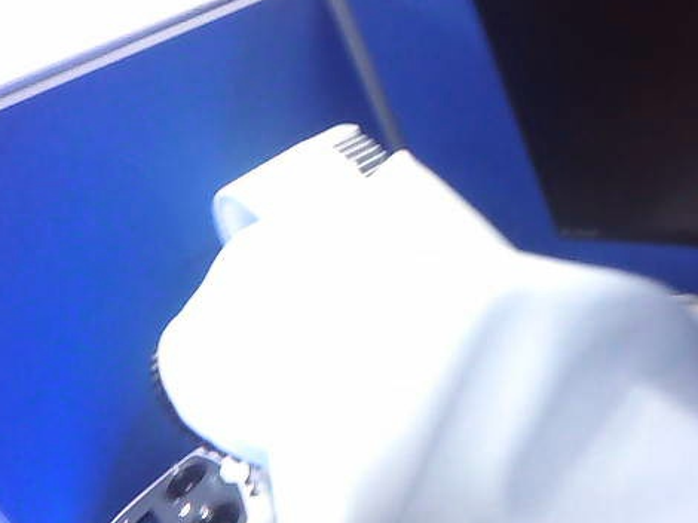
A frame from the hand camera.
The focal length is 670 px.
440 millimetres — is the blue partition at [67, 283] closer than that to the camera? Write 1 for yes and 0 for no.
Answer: 0
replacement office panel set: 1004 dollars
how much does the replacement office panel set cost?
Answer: the replacement office panel set costs 1004 dollars.
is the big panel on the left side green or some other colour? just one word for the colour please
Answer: blue
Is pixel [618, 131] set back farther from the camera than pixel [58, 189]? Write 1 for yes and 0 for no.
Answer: 0
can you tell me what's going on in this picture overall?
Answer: a very overexposed, blurry pale object with some ribbed slots fills the middle and lower right. there are upright panels behind it, a flat rectangular thing in the top right corner, and part of something with round lens-like circles at the bottom left.
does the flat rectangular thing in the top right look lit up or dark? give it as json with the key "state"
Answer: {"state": "dark"}
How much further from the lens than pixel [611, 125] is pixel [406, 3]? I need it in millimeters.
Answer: 372 millimetres
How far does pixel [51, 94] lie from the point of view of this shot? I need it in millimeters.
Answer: 672 millimetres
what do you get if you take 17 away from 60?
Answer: 60 minus 17 is 43.
